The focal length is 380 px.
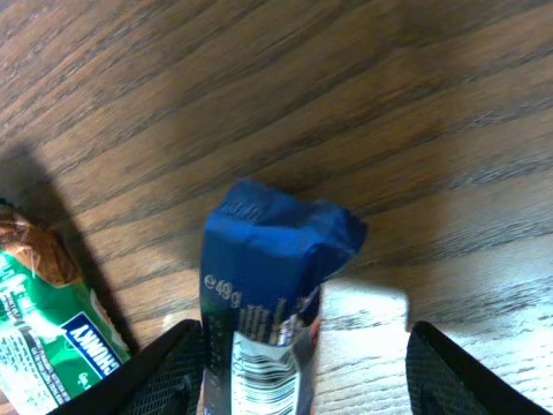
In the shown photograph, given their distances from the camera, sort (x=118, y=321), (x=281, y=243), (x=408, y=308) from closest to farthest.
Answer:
(x=281, y=243) → (x=408, y=308) → (x=118, y=321)

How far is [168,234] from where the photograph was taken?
4.37 inches

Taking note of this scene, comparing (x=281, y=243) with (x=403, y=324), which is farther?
(x=403, y=324)

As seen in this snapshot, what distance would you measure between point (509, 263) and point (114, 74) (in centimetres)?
10.9

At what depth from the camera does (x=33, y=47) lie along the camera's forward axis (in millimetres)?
102

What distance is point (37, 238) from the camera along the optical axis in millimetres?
108

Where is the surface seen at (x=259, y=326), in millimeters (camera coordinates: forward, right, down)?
(78, -3, 25)

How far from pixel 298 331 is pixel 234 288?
0.017m

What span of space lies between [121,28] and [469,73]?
8.1 cm

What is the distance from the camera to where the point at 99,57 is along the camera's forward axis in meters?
0.098

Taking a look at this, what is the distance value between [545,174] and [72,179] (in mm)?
124

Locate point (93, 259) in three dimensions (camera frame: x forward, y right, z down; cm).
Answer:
(12.3, -5.8, 1.7)

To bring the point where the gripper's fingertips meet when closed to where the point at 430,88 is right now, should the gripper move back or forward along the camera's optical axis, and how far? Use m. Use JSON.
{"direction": "back", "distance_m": 0.017}

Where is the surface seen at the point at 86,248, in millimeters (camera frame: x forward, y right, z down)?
(122, -60, 13)

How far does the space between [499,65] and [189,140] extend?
7.3cm

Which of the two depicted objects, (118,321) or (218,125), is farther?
(118,321)

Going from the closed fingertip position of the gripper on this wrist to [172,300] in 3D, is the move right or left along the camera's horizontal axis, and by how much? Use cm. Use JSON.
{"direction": "left", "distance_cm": 3.8}

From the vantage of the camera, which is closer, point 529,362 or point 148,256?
point 529,362

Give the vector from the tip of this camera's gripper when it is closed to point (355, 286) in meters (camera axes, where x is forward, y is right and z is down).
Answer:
(0.004, 0.016, -0.013)

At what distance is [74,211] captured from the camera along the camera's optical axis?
4.65 inches

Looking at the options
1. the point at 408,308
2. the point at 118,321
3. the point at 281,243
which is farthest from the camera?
the point at 118,321

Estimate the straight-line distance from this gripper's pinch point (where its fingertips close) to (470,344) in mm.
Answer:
46

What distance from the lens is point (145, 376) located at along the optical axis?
0.066 metres

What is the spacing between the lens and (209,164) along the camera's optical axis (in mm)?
99

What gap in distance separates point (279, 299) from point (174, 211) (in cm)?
4.7

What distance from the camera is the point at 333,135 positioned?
87 mm

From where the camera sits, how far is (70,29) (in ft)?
0.319
